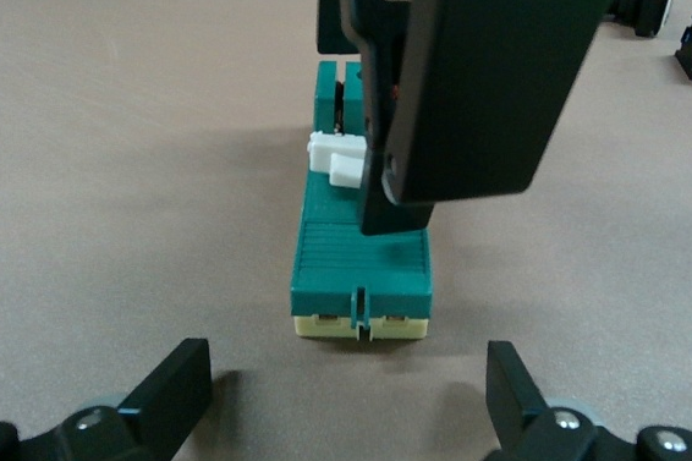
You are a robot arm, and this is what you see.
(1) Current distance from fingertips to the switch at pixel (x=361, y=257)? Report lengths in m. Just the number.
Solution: 0.043
